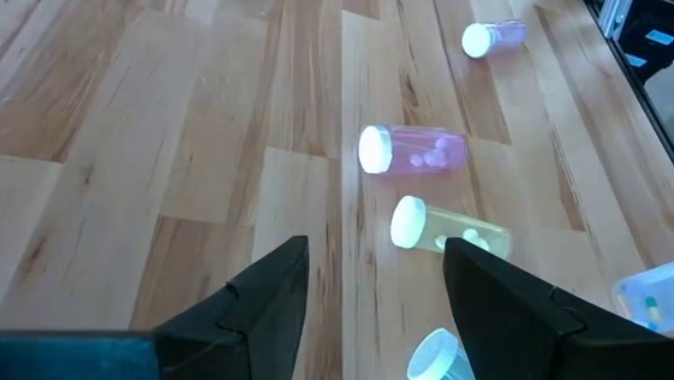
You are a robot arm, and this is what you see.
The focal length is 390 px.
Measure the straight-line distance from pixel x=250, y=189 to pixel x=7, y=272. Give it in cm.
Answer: 9.8 cm
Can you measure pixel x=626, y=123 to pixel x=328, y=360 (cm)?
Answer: 35.2 cm
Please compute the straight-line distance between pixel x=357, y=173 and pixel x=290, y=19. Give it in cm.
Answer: 12.9 cm
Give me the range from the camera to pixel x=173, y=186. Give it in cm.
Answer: 18.4 cm
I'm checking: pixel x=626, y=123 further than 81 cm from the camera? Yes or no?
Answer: no
